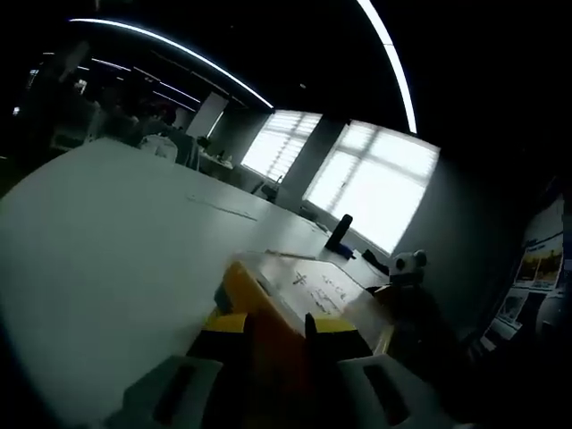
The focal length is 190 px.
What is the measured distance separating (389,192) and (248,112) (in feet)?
15.554

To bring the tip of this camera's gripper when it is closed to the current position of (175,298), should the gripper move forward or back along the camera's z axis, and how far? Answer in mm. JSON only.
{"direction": "forward", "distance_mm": 53}

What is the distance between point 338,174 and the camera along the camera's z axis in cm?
287.6

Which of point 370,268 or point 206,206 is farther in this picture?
point 370,268

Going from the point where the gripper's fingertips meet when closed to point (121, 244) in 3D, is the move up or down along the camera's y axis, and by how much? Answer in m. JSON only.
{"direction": "up", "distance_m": 0.027}

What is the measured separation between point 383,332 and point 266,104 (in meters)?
4.858

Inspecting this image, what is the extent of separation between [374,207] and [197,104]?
5.807m

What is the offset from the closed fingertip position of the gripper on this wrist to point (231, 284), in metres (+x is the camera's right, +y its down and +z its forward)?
(-0.037, -0.006, 0.013)

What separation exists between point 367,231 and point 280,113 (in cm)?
362.9

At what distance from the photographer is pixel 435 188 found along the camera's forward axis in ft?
6.035

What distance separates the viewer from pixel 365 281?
79.4cm

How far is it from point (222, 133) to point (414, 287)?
6.357 meters

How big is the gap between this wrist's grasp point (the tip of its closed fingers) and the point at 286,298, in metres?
0.005

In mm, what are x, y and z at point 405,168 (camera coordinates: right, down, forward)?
(1728, -826, 2176)

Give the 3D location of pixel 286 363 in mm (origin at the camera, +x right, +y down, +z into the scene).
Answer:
(2, 80, 91)

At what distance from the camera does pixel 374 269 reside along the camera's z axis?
1.379m

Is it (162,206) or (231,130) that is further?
(231,130)

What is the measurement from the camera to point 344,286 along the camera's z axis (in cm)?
21.0

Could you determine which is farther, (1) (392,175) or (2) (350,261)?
(1) (392,175)

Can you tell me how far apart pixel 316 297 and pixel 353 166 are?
296.8 centimetres

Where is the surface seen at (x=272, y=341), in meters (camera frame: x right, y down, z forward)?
(-0.007, 0.071, 0.101)

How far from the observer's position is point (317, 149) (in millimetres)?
3171

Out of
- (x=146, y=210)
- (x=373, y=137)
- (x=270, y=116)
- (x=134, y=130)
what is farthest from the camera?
(x=270, y=116)

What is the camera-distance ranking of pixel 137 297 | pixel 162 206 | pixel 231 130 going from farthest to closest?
pixel 231 130
pixel 162 206
pixel 137 297

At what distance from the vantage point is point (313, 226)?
1.612 m

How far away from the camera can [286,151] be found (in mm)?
3713

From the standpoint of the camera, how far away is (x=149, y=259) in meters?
0.202
